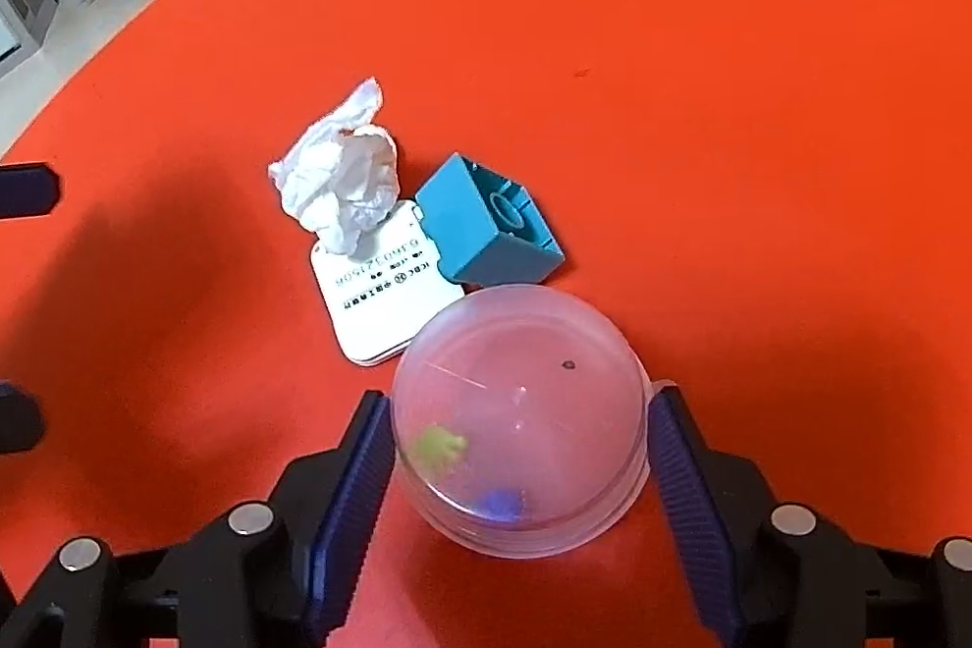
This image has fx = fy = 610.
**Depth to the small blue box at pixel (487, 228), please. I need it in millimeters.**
Approximately 151 mm.

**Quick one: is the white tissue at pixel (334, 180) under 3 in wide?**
Yes.

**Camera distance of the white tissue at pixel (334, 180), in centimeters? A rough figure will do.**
Approximately 17 cm.

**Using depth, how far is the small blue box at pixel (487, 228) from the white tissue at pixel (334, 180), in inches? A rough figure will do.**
Approximately 2 in.

